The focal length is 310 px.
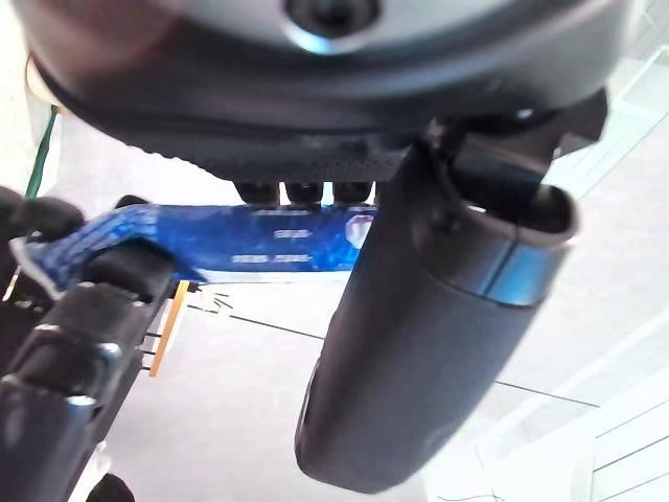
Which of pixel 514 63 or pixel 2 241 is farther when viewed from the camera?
pixel 2 241

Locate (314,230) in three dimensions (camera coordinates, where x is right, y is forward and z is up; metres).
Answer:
(-0.009, 0.127, 0.012)

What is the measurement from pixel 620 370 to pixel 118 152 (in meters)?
1.313

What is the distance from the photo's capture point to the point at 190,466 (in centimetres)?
110.2

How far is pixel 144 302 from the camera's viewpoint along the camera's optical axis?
10.3 cm

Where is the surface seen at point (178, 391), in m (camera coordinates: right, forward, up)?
(-0.439, 0.881, -0.363)

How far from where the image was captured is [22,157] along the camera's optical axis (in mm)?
409

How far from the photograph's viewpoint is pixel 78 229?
0.112m

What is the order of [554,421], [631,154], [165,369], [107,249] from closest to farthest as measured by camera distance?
[107,249], [631,154], [165,369], [554,421]

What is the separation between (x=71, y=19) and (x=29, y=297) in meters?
0.162

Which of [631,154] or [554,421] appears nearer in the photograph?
[631,154]

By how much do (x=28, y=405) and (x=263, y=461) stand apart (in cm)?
124.0

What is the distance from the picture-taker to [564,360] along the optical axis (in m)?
0.873

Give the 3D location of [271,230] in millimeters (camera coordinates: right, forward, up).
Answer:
(-26, 125, 12)

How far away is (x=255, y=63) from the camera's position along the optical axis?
4.2cm

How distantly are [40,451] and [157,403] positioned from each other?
1.004 m

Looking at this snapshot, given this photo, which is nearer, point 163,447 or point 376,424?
point 376,424

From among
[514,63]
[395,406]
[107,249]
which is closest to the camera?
[514,63]

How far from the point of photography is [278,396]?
2.997 ft

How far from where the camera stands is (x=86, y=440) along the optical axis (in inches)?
3.25

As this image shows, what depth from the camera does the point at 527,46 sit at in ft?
0.130

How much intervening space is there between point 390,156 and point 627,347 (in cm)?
113.0
